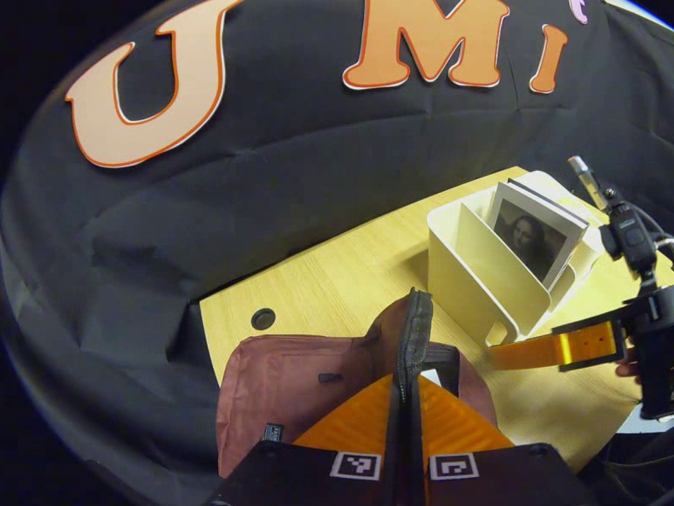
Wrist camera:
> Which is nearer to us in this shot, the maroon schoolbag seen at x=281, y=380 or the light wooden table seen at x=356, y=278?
the maroon schoolbag
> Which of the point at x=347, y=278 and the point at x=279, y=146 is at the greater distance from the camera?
the point at x=347, y=278
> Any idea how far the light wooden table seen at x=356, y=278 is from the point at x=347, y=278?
roughly 20 mm
